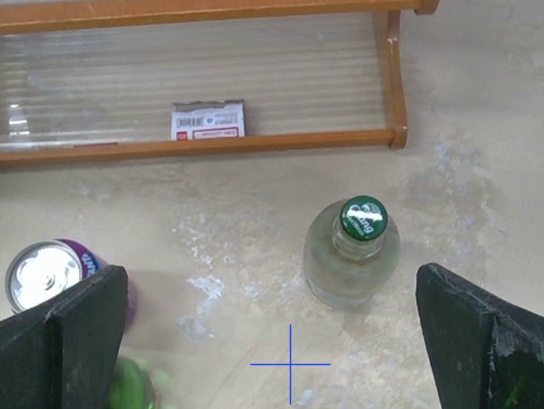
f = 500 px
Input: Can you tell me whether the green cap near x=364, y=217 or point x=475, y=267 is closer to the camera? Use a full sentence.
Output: Comparing the green cap near x=364, y=217 and point x=475, y=267, the smaller distance from the camera belongs to the green cap near x=364, y=217.
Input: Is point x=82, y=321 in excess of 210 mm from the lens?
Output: no
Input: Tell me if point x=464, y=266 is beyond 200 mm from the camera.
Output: yes
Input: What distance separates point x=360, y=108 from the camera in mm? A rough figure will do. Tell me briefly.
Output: Looking through the camera, point x=360, y=108 is about 496 mm away.
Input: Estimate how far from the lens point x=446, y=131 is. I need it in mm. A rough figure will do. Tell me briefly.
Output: The z-distance from the camera to point x=446, y=131 is 484 mm.
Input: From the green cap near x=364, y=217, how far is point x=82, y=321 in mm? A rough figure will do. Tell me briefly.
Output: Straight-line distance, the green cap near x=364, y=217 to point x=82, y=321: 194 mm.
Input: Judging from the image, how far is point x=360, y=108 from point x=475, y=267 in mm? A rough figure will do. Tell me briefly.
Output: Point x=360, y=108 and point x=475, y=267 sit about 186 mm from each other.
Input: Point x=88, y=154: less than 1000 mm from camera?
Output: yes
